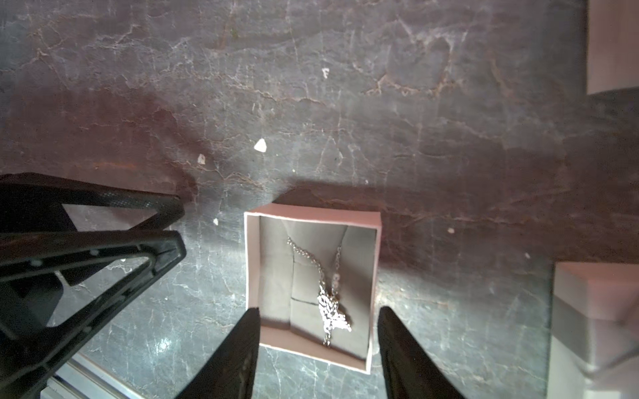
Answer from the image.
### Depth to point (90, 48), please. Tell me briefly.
Maybe 17.9 centimetres.

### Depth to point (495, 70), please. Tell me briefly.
Maybe 11.5 centimetres.

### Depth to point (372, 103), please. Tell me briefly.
Maybe 13.1 centimetres.

